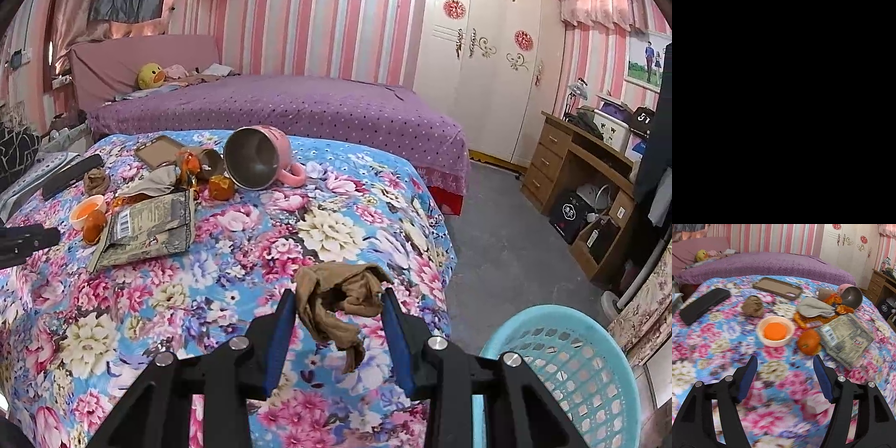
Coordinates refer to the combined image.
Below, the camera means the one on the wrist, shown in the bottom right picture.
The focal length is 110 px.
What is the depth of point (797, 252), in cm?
222.5
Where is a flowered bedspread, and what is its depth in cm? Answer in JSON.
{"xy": [696, 350], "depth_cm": 13.8}
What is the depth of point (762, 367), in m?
0.140
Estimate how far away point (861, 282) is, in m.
2.074
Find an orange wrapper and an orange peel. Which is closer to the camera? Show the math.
Orange wrapper: at (803, 321), depth ≈ 20.6 cm
Orange peel: at (808, 342), depth ≈ 15.1 cm
Comparison: 15.1 < 20.6
Closer: orange peel
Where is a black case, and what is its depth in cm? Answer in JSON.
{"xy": [704, 305], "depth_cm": 21.2}
